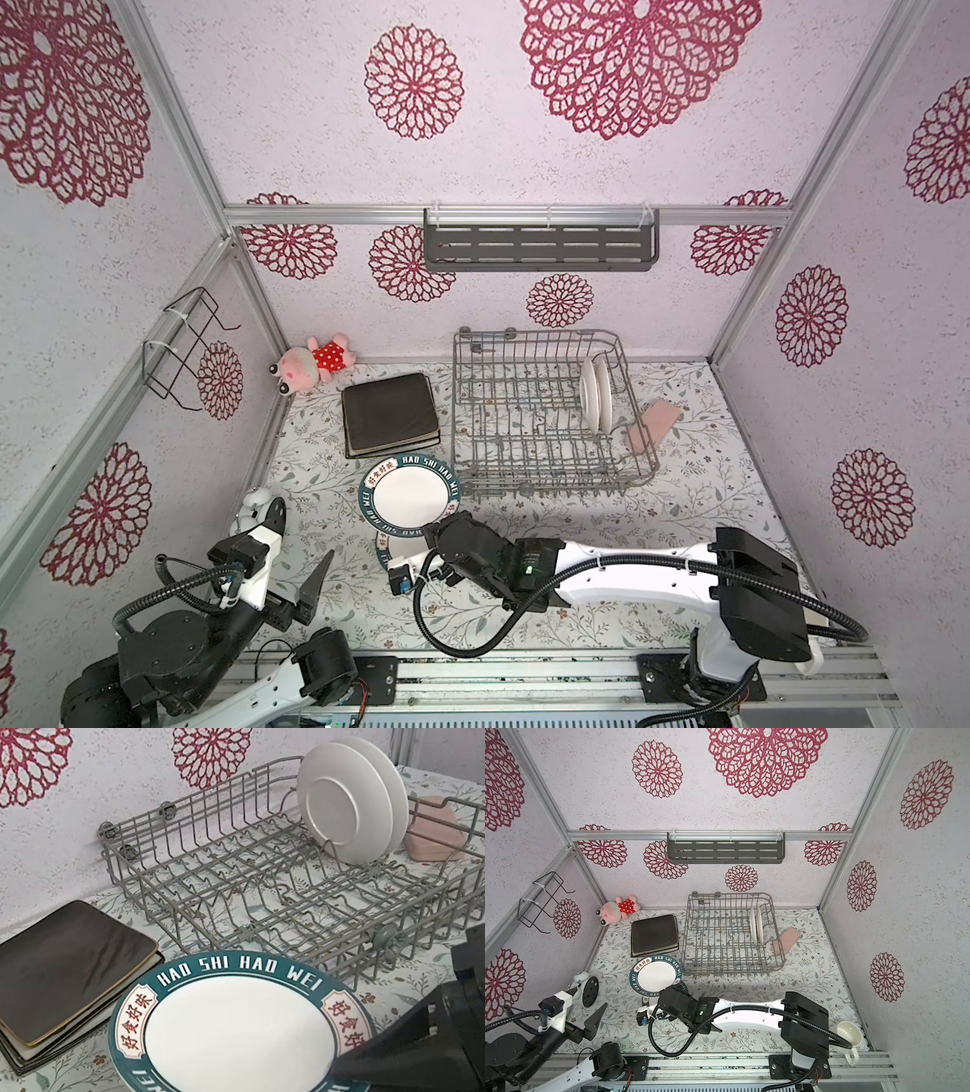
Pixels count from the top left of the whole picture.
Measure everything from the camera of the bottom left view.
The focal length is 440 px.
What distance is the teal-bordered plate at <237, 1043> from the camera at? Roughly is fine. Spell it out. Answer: thirty-two centimetres
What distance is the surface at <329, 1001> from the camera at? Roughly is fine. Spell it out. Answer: thirty-five centimetres
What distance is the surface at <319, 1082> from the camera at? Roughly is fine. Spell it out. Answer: twenty-nine centimetres
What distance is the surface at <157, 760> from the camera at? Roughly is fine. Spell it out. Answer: seventy-eight centimetres
